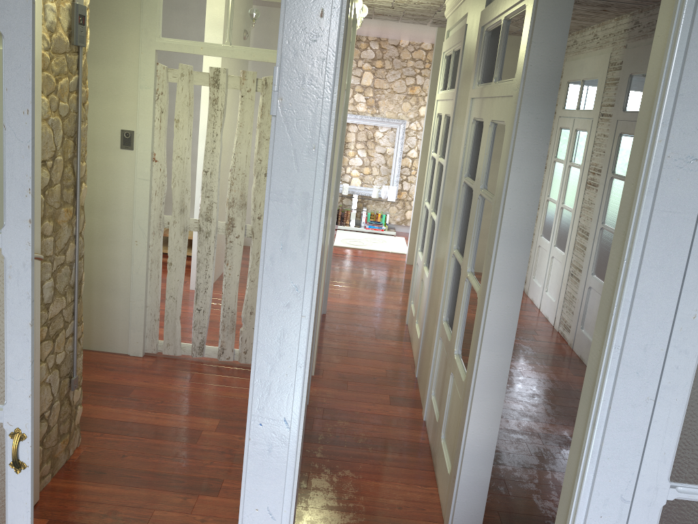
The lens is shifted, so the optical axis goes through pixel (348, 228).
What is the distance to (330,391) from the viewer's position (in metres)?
4.23

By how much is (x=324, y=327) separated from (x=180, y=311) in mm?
1445

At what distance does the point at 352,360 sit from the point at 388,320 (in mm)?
1061

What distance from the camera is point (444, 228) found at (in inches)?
160

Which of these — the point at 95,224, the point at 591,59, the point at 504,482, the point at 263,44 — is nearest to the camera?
the point at 504,482

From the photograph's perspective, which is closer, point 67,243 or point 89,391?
point 67,243

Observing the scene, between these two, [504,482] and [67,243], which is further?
[504,482]

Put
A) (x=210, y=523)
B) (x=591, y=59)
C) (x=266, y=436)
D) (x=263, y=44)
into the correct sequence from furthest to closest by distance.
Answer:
(x=263, y=44), (x=591, y=59), (x=210, y=523), (x=266, y=436)

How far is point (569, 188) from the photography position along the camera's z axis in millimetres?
6123

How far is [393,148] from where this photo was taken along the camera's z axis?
9632mm

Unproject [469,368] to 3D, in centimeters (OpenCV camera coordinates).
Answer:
(55, 64, 277)

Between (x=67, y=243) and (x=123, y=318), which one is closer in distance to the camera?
(x=67, y=243)

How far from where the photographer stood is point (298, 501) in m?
3.04

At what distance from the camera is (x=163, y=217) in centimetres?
428

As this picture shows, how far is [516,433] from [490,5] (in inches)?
104

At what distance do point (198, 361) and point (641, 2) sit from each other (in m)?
4.37

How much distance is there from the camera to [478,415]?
269cm

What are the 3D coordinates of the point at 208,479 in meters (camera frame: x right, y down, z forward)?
(-0.73, 1.30, 3.13)

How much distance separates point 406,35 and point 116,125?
5.49m

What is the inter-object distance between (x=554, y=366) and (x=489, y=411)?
2695mm

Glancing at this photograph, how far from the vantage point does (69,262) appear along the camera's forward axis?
9.64 feet

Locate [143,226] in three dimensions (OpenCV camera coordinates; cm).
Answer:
(-144, -1, 423)

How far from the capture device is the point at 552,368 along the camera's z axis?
16.6 feet
